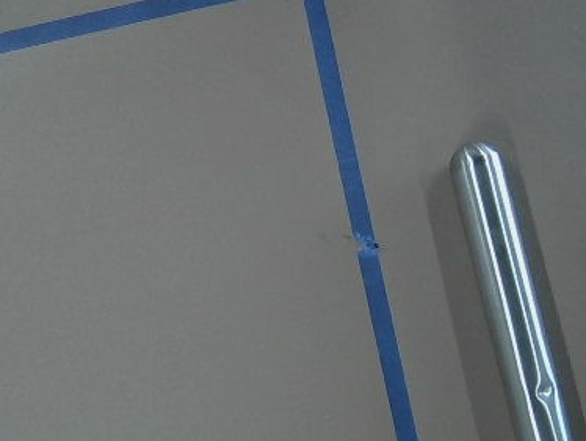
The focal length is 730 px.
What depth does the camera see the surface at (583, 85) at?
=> 14 inches
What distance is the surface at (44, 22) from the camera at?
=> 14 inches
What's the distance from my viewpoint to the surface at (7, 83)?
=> 14 inches
